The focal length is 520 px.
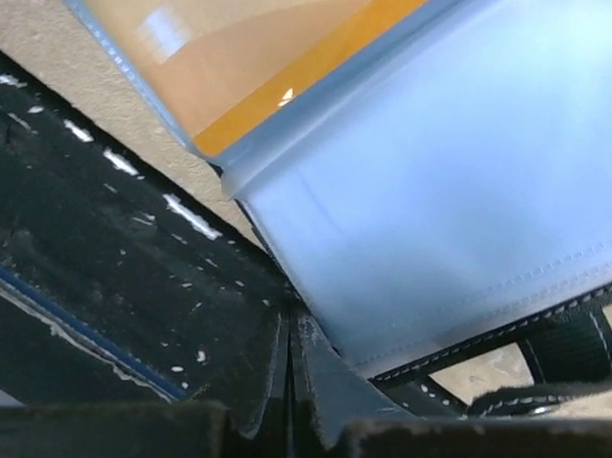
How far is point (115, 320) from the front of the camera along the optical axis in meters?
0.162

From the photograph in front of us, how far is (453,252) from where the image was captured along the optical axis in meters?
0.114

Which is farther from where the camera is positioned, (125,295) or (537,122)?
(125,295)

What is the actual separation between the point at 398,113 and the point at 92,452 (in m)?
0.090

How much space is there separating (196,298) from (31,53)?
0.078m

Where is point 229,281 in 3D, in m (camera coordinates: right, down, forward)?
(-0.022, 0.015, 0.149)

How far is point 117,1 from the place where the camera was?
0.109 metres

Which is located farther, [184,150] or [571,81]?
[184,150]

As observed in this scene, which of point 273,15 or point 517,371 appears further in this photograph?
point 517,371

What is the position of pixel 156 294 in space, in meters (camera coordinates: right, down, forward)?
(-0.045, 0.020, 0.155)

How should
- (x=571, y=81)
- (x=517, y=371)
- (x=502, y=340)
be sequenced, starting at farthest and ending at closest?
1. (x=517, y=371)
2. (x=502, y=340)
3. (x=571, y=81)

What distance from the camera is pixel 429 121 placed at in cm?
10.6

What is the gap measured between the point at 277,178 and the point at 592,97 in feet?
0.212

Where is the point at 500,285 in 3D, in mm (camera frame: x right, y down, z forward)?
(42, 12, 114)

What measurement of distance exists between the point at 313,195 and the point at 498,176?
0.039m

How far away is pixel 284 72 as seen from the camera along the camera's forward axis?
0.352ft

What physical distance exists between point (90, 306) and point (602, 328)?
142 mm

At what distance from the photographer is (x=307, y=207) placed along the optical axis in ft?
0.393

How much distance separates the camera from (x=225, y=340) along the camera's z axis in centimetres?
15.9

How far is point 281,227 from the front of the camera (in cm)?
12.4

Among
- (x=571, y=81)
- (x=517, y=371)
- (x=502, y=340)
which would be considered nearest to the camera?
(x=571, y=81)

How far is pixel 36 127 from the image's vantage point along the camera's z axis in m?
0.137

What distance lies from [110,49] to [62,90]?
1.01 inches
